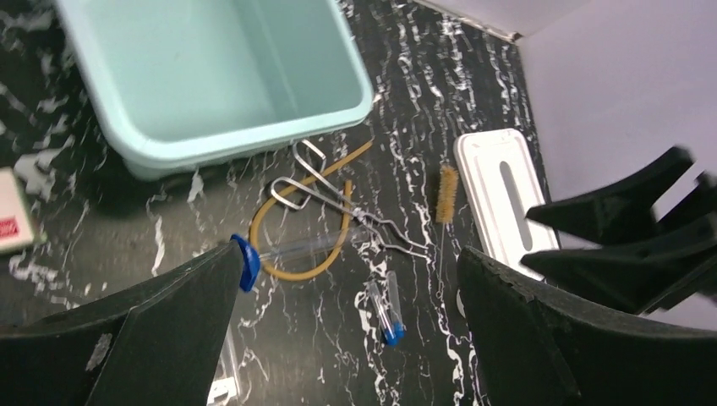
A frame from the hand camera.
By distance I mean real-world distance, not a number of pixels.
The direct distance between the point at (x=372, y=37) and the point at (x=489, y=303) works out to fifty-four centimetres.
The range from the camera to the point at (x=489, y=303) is eleven centimetres.
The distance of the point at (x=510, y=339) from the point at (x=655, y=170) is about twenty-seven centimetres.
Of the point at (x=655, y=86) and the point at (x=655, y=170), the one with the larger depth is the point at (x=655, y=86).
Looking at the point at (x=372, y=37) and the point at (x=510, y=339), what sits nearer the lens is the point at (x=510, y=339).
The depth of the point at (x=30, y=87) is thirty-one centimetres.
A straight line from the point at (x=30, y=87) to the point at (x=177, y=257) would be nineteen centimetres long.
